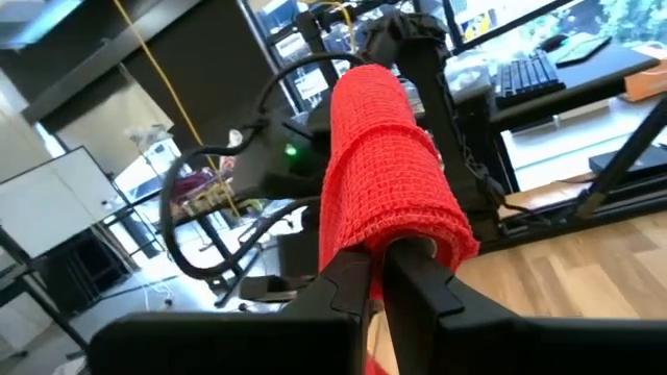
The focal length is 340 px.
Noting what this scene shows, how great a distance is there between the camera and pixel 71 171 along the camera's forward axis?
13.232 feet

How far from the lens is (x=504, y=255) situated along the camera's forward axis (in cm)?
60.3

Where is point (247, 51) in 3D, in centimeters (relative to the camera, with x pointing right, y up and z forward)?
(-93.6, 147.1, 352.6)

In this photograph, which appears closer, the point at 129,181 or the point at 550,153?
the point at 550,153

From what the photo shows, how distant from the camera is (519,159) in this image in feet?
8.501

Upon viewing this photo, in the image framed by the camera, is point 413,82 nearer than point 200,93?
Yes

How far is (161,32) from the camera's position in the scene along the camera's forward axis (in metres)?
3.514

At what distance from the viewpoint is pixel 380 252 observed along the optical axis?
0.302 ft

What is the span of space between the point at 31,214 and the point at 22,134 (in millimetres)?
1011

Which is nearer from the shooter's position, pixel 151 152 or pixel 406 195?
pixel 406 195

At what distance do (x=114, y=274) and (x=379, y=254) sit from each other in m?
5.558

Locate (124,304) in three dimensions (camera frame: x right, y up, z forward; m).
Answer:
(-2.544, -1.362, 4.002)

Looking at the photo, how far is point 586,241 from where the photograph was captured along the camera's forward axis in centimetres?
54.8

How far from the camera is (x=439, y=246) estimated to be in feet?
0.309

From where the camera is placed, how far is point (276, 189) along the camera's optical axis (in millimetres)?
291

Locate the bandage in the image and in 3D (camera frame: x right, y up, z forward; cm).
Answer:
(389, 167), at (1.7, 0.8, 10.7)

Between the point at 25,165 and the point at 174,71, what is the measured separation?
6.802 ft

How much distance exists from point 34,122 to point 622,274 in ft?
17.682
